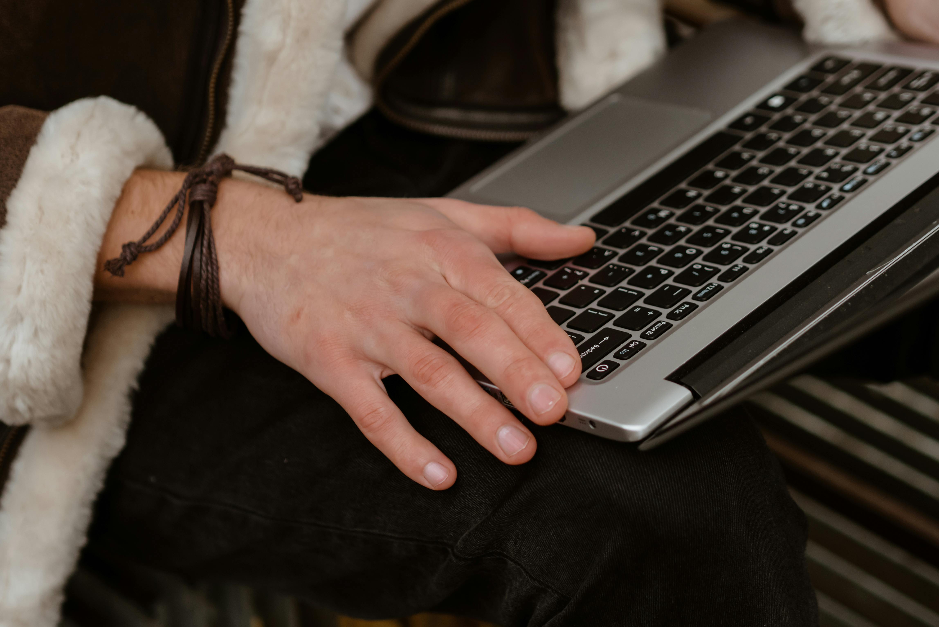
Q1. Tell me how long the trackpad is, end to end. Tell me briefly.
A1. Taking its longest dimension, the trackpad measures about 117 mm.

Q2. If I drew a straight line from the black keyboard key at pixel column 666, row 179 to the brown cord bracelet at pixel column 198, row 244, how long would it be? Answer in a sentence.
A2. Between the black keyboard key at pixel column 666, row 179 and the brown cord bracelet at pixel column 198, row 244, the distance is 208 mm.

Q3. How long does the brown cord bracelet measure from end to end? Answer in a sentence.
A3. The actual length of the brown cord bracelet is close to 75 mm.

